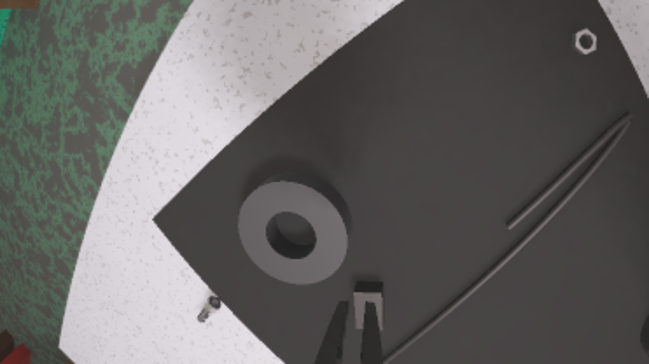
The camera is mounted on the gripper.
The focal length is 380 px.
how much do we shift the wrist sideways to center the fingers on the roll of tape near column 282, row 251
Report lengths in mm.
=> Approximately 52mm to the left.
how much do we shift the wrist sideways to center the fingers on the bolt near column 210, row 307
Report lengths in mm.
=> Approximately 119mm to the left.
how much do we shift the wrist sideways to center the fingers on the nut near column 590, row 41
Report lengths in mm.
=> Approximately 128mm to the right.
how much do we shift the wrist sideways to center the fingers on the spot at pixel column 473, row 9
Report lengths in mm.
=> Approximately 59mm to the right.
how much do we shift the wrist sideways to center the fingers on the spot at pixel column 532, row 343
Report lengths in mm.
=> Approximately 126mm to the right.
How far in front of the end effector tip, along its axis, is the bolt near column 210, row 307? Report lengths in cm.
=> 7.5cm along the approach axis.
